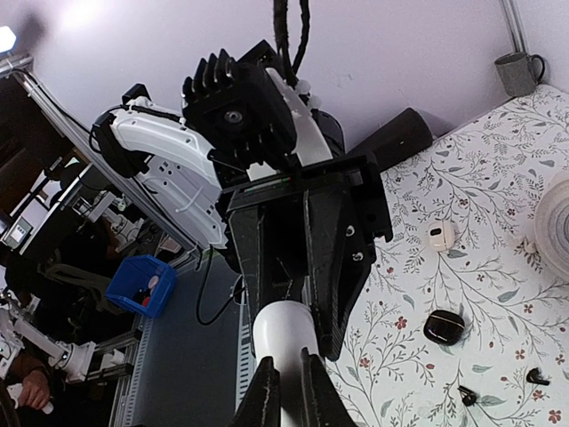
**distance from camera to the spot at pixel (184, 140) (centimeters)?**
Close to 32.0 centimeters.

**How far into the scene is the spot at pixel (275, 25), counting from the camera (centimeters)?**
Roughly 12.2 centimeters.

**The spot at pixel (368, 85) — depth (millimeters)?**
It's 603 millimeters away.

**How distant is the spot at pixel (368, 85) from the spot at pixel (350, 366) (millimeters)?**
545 millimeters or so.

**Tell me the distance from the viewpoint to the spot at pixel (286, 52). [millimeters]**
It's roughly 126 millimeters from the lens.

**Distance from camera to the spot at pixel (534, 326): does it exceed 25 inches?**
No

